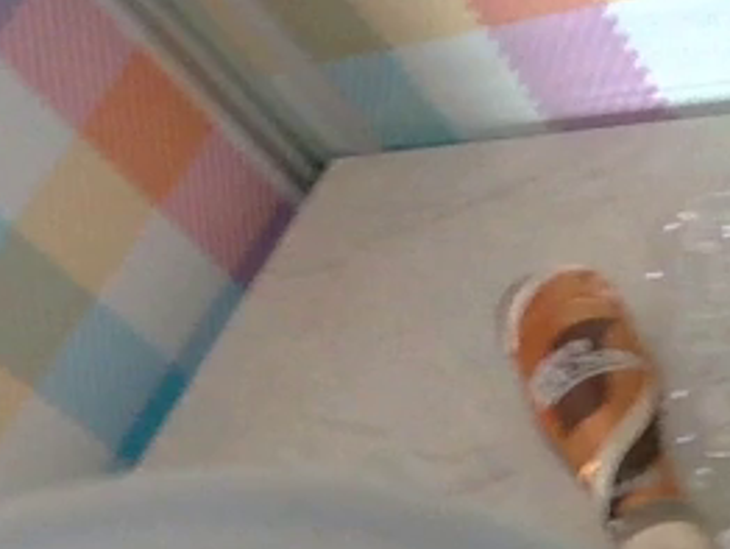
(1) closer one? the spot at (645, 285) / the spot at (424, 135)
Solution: The spot at (645, 285)
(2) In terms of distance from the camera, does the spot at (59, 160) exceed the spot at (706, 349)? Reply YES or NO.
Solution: YES
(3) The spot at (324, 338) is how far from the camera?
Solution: 0.734 meters
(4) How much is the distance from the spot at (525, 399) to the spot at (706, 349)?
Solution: 0.148 meters
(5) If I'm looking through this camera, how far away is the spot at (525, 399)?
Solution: 0.583 meters
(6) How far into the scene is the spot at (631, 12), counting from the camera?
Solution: 0.629 meters
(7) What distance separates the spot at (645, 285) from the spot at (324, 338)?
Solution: 0.228 meters
